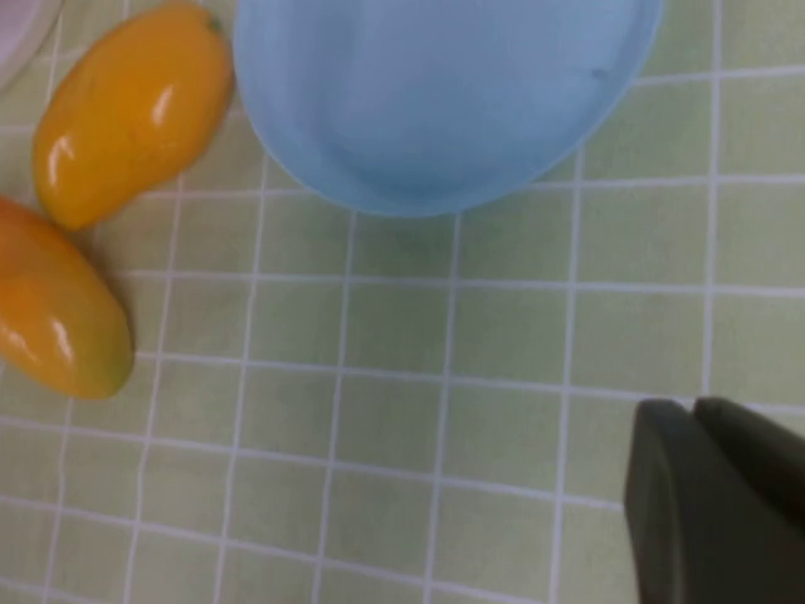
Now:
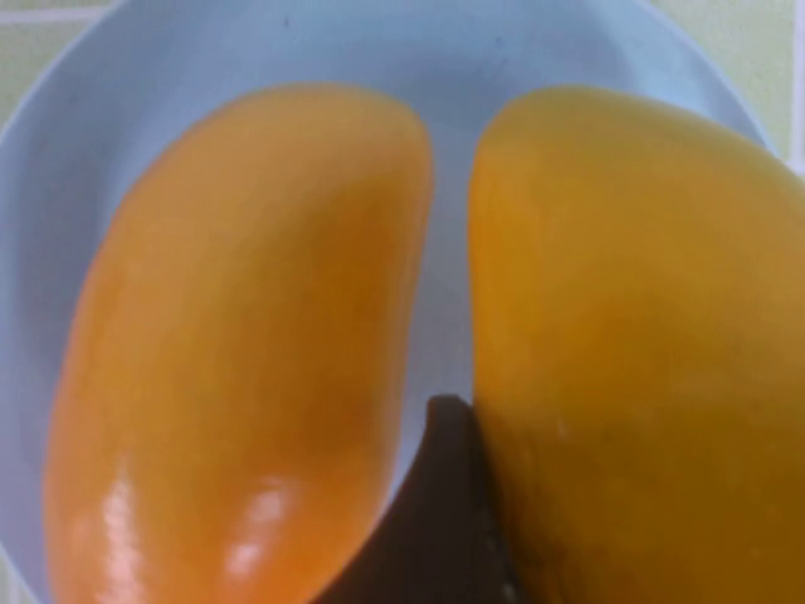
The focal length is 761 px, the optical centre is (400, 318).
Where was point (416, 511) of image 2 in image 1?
on the gripper
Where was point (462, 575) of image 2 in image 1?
on the gripper
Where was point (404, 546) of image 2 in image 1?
on the gripper
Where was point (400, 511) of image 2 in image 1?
on the gripper
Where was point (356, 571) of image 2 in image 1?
on the gripper
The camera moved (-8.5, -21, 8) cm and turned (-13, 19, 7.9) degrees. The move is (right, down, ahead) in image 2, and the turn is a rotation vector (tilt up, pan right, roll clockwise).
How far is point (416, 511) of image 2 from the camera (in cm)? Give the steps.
In image 1: it moves with the camera, so can't triangulate
Depth by eye ≈ 8.0 cm
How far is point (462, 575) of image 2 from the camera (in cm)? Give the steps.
In image 1: it moves with the camera, so can't triangulate
Depth by eye ≈ 6.3 cm
